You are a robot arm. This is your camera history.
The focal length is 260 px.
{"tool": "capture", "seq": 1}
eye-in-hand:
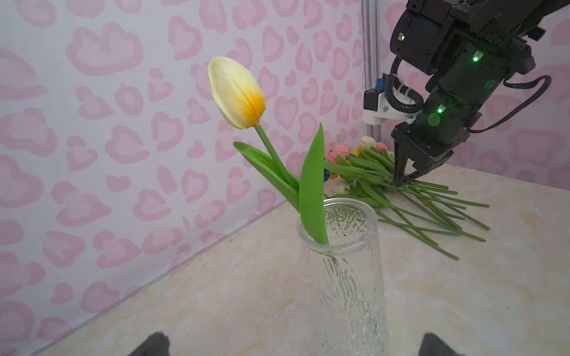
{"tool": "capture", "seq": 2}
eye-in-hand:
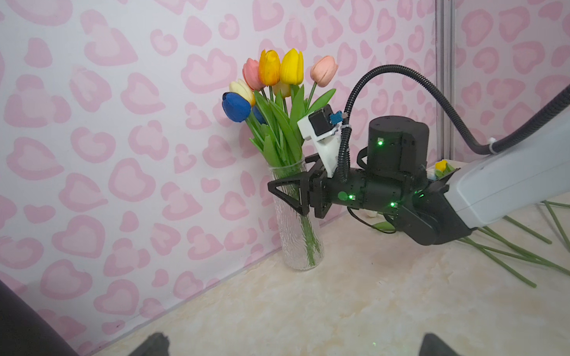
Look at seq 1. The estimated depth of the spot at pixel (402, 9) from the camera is 65.3 cm.
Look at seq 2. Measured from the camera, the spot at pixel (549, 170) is 21.7 cm away.
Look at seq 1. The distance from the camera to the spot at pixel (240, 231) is 57.8 cm.
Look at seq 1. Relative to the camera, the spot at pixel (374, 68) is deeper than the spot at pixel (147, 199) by 24.5 cm.
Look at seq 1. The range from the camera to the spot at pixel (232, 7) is 51.7 cm.
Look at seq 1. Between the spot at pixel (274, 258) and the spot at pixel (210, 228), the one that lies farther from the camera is the spot at pixel (210, 228).
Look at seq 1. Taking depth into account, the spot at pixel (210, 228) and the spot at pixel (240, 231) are 6.7 cm apart.
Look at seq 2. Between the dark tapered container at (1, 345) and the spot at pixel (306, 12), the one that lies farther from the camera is the spot at pixel (306, 12).
